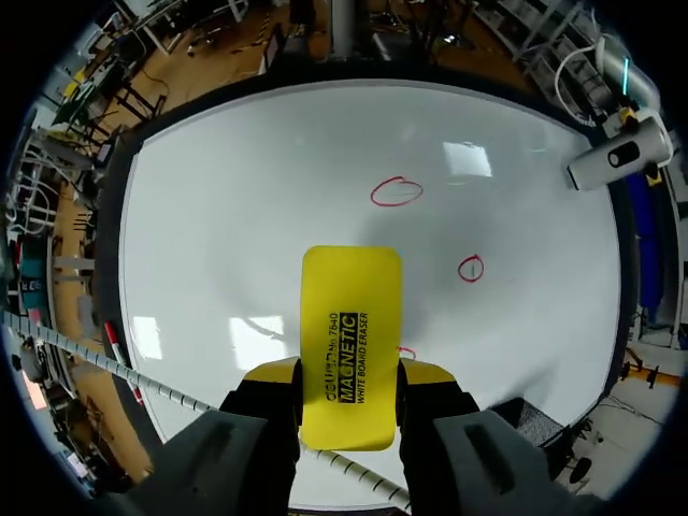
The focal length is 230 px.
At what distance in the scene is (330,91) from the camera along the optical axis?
0.211m

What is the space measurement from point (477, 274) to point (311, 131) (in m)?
0.224

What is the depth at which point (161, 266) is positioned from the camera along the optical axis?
7.88 inches

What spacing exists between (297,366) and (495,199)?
24.2 cm

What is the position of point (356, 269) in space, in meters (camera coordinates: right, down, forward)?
(0.003, 0.003, 0.097)

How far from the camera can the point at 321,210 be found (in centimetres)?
20.3

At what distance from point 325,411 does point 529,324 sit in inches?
9.70

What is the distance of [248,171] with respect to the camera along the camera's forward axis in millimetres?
205

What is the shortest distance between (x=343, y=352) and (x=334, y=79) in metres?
0.293

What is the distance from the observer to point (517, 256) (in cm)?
20.0

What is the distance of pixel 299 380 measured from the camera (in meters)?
0.087

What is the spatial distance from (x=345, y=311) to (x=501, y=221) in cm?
20.8

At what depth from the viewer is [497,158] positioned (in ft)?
0.676

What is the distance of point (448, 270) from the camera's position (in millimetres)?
199

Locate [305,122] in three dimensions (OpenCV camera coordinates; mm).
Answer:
(-47, -153, 208)

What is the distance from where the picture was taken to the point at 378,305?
0.094 m

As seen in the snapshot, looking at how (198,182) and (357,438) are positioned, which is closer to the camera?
(357,438)

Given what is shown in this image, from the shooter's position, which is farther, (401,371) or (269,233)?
(269,233)

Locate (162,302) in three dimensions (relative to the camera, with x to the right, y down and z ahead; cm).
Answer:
(-22.1, 4.7, 19.8)

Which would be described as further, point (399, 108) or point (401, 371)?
point (399, 108)

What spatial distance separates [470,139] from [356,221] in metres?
0.171
